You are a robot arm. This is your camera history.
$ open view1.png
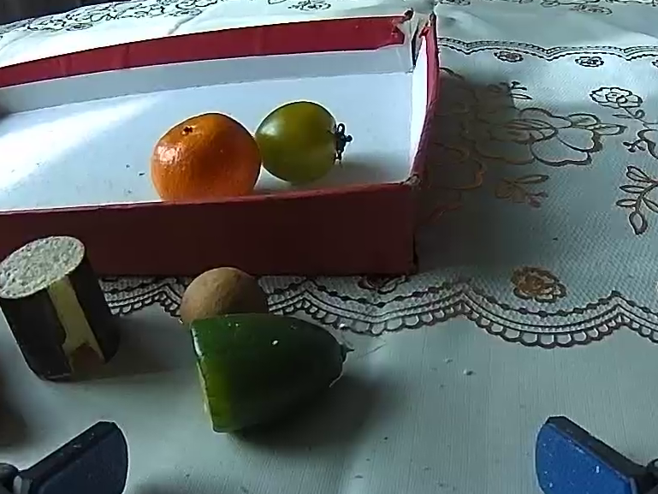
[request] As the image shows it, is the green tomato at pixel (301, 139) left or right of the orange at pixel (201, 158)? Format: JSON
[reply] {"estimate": "right"}
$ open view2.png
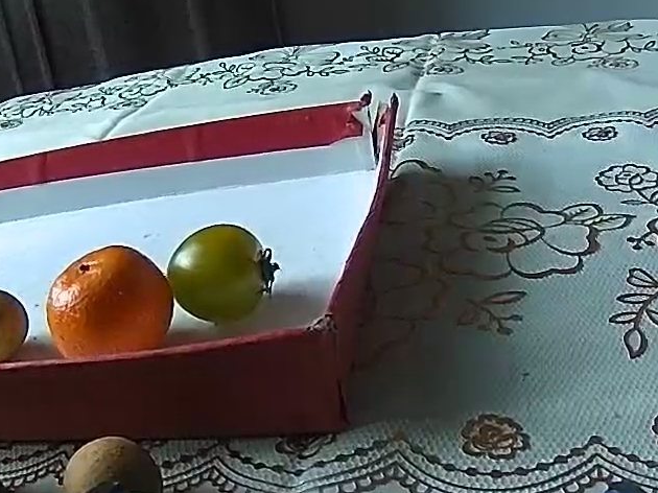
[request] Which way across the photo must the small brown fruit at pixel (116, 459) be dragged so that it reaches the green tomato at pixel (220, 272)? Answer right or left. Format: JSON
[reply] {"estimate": "right"}
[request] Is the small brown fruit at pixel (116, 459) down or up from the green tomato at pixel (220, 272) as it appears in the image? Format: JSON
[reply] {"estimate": "down"}
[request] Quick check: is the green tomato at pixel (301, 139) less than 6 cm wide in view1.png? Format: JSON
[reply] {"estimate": true}
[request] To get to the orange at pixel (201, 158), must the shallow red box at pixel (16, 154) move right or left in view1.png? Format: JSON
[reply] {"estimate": "right"}
